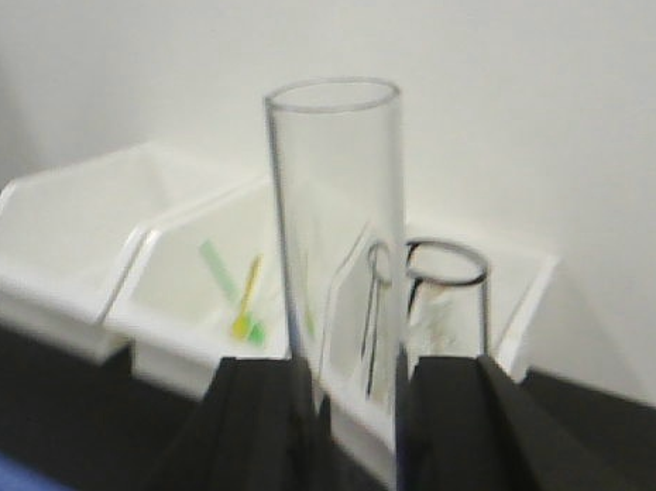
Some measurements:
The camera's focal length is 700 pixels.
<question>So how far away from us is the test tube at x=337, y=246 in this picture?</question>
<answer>It's roughly 107 mm from the lens.</answer>
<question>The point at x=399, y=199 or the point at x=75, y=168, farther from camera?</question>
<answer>I think the point at x=75, y=168.</answer>
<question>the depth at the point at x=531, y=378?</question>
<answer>Approximately 656 mm.</answer>
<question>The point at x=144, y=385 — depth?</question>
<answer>It's about 579 mm away.</answer>
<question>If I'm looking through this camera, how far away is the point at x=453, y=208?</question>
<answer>Close to 664 mm.</answer>
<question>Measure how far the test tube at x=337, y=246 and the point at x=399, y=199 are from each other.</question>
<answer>My estimate is 14 mm.</answer>
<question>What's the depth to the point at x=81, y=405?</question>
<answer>546 mm or so.</answer>
